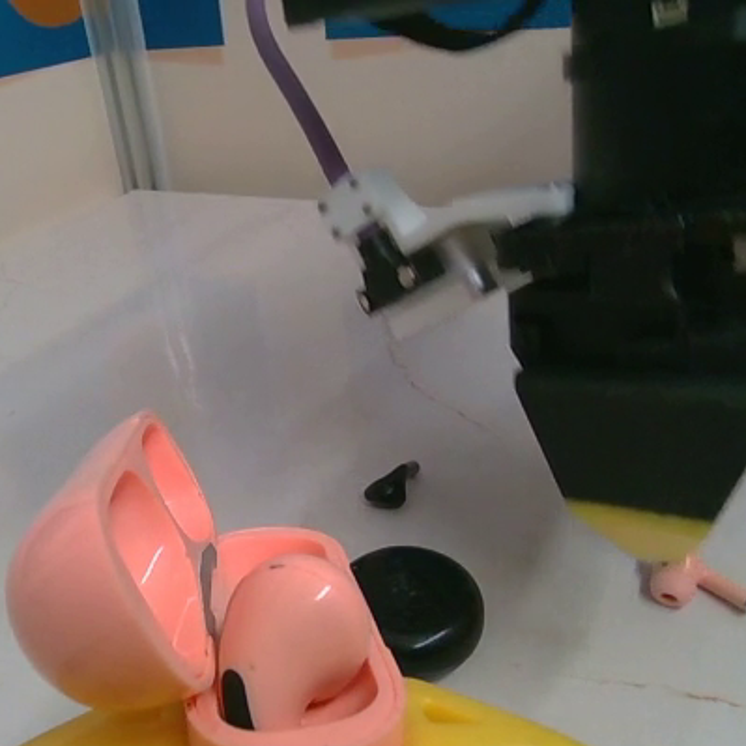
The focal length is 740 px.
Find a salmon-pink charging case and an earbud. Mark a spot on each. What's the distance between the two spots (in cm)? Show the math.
Salmon-pink charging case: pixel (124, 574), depth: about 6.0 cm
Earbud: pixel (294, 644), depth: about 6.8 cm
Gap in the image plane: about 1.6 cm
Depth gap = 6.8 - 6.0 = 0.8 cm
Distance = sqrt(gap in the image plane^2 + depth gap^2) = sqrt(1.6^2 + 0.8^2) = 1.8 cm
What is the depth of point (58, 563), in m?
0.060
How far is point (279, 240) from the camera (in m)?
0.590
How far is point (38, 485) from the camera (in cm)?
33.5
